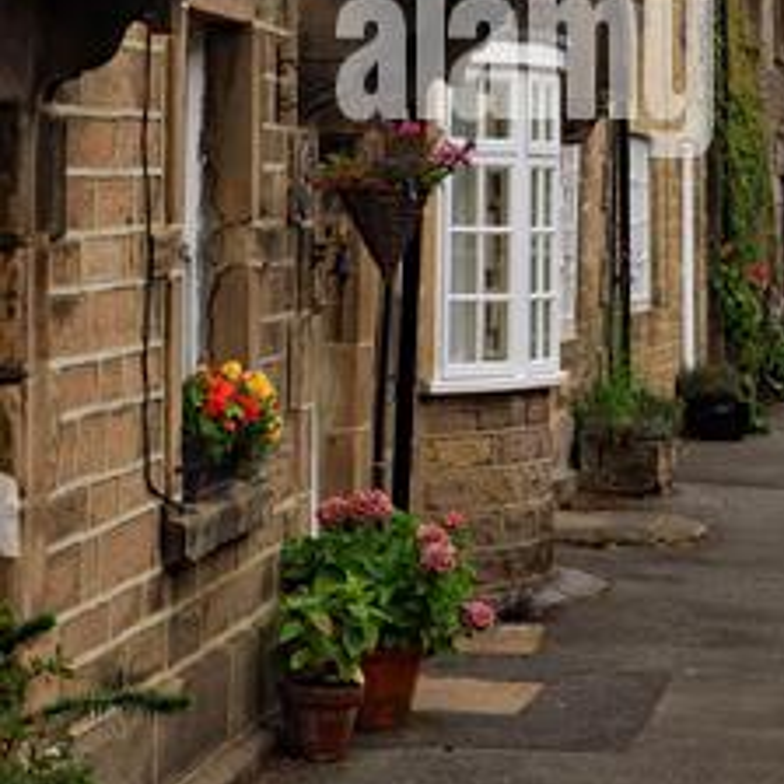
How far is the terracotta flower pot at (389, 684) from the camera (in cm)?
874.2
